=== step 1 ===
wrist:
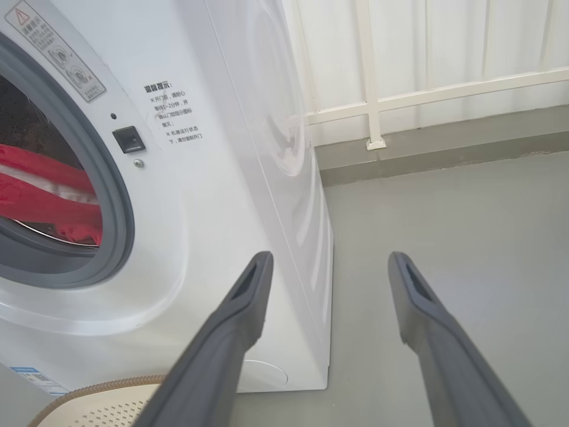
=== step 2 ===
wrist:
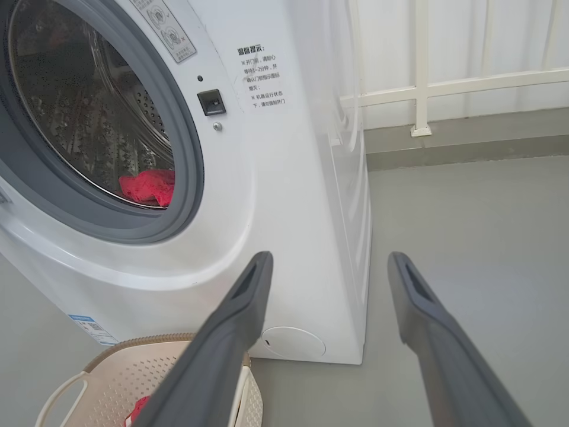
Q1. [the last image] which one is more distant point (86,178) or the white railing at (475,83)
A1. the white railing at (475,83)

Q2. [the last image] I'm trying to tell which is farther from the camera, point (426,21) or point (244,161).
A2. point (426,21)

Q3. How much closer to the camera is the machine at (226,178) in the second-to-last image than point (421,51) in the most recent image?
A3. 53.9cm

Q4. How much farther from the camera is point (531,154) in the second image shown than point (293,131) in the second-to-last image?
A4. 34.0cm

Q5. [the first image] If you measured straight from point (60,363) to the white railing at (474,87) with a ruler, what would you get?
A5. 118.6cm

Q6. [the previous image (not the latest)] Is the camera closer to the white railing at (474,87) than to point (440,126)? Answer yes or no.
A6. yes

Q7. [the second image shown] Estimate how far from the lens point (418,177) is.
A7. 86.2cm

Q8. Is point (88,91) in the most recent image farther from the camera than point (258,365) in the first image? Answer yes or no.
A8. yes

